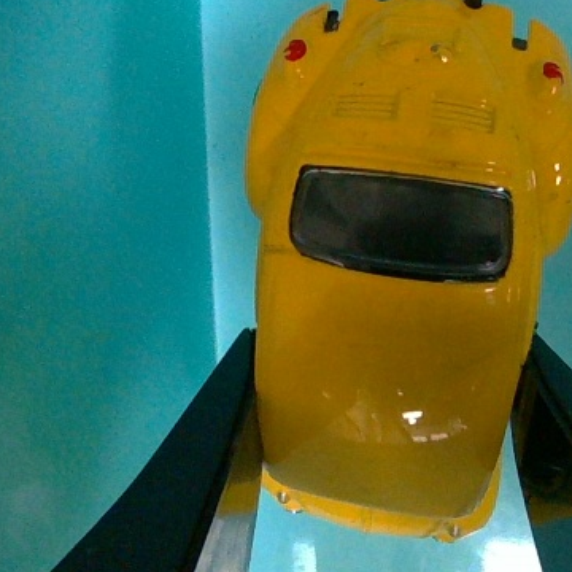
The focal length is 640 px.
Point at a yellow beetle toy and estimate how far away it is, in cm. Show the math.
Location: (388, 366)
Edges: (258, 266), (542, 266)
Span in the image = 542 - 258 = 284 px
Actual span ≈ 3.5 cm
Depth = focal length · actual span / span in the image = 640 · 3.5 / 284 = 7.9 cm
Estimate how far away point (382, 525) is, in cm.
8.8
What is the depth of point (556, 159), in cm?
8.5
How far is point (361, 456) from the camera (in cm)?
8.1
